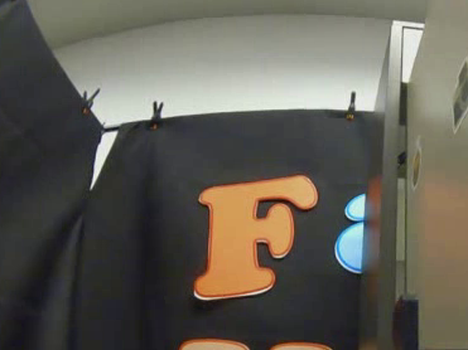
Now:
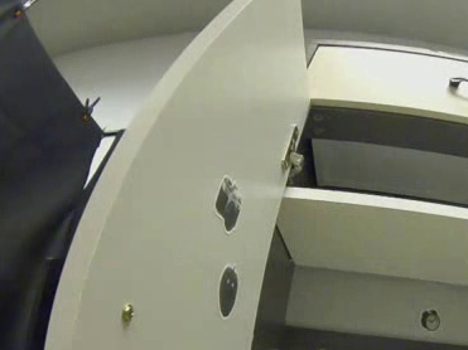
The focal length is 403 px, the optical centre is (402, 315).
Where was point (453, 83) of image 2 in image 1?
out of view
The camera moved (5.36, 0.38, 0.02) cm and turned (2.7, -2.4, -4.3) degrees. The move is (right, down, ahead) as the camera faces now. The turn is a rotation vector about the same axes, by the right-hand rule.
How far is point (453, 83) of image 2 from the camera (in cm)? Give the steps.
Same point in image 1: out of view, so can't triangulate
Depth ≈ 13.6 cm
